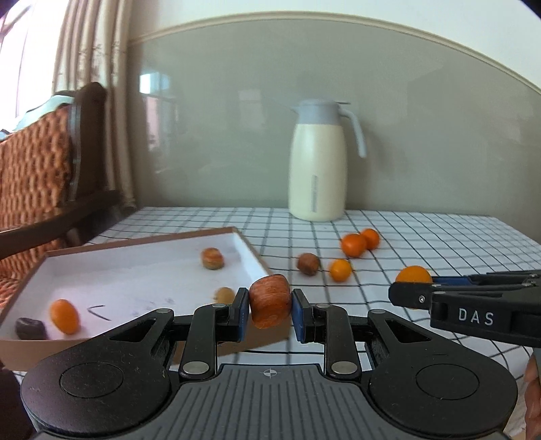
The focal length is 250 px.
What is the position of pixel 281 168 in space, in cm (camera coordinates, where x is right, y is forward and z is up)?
(3.0, 65.4, 17.4)

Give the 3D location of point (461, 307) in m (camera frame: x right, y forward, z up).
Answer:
(0.088, 0.088, -0.034)

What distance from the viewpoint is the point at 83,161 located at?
0.52 m

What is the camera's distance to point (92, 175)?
0.56m

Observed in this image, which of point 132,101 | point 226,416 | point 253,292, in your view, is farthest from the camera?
point 132,101

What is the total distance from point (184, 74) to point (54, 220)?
0.51 metres

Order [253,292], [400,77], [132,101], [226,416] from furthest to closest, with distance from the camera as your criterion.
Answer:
[132,101] → [400,77] → [253,292] → [226,416]

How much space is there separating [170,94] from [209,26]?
235 millimetres

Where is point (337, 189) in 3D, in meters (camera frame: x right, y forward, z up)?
(0.148, 0.536, 0.097)

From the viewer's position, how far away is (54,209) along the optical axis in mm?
451

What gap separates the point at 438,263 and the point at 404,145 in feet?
1.27

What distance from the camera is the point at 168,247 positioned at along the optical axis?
36.2 cm

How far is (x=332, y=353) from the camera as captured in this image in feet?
0.22

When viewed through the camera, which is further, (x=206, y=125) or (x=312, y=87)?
(x=206, y=125)

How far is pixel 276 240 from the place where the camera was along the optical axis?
1.531 feet

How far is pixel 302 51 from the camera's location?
0.54m

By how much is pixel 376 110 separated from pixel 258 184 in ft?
1.26

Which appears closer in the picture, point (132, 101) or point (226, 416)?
point (226, 416)

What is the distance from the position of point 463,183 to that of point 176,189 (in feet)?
2.91

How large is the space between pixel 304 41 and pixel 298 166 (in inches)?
14.61

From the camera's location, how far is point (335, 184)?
0.53 metres

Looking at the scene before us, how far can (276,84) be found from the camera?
22.78 inches

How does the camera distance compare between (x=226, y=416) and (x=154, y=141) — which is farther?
(x=154, y=141)
